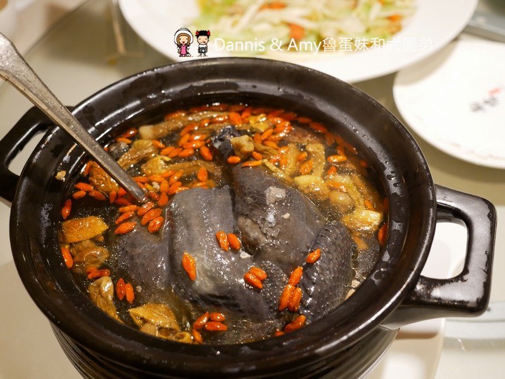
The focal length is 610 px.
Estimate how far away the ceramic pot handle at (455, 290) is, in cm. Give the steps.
Edge pixels: (449, 188), (394, 328)
Real size ≈ 8.2 cm
Size in the image = √((449 - 394)² + (328 - 188)²) = 150 px
Depth = focal length × real size / size in the image = 610 × 8.2 / 150 = 33.3 cm
